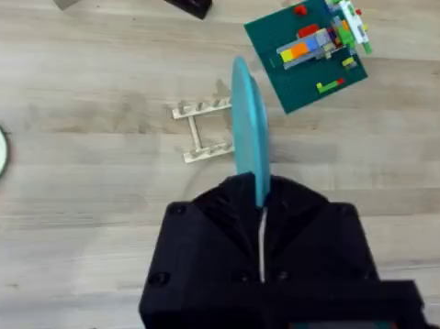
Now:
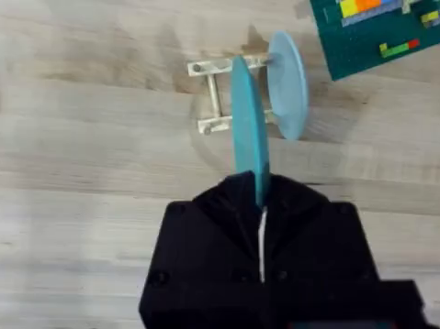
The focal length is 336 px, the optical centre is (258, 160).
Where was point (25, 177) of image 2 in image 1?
[34, 218]
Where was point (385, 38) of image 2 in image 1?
[319, 79]
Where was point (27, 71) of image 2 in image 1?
[41, 128]
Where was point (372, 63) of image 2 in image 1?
[314, 98]
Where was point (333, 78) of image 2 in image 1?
[286, 112]
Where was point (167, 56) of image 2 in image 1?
[155, 107]
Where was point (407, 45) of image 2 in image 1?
[336, 82]
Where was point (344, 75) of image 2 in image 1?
[293, 109]
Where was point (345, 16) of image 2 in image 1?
[285, 62]
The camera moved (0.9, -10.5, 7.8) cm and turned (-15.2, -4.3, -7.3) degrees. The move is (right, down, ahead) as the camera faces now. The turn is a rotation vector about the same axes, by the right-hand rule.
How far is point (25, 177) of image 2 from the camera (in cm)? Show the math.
In image 1: (34, 218)
Lens distortion: small
Corrected for the turn = (34, 218) rotated by (15.2, 4.3, 7.3) degrees = (69, 102)
Parallax in y = 102 - 177 = -75 px
Pixels from centre = 102 - 160 = -58 px
Depth = (focal length · move down - pixels from centre · move ahead) / parallax = (336 · (-10.5) - (-58) · 7.8) / (-75) = (-3528 - (-452.4)) / (-75) = -3075.6 / (-75) = 41.0 cm
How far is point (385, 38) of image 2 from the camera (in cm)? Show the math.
In image 1: (319, 79)
Lens distortion: small
Corrected for the turn = (319, 79) rotated by (15.2, 4.3, 7.3) degrees = (371, -15)
Parallax in y = -15 - 38 = -53 px
Pixels from centre = -15 - 160 = -175 px
Depth = (focal length · move down - pixels from centre · move ahead) / parallax = (336 · (-10.5) - (-175) · 7.8) / (-53) = (-3528 - (-1365)) / (-53) = -2163 / (-53) = 40.8 cm
